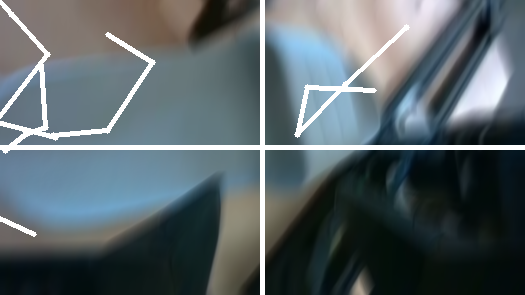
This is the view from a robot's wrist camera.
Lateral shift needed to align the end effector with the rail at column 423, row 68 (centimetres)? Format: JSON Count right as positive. {"right_cm": 17.7}
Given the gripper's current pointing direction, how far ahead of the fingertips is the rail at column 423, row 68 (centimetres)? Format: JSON {"answer_cm": 22.8}
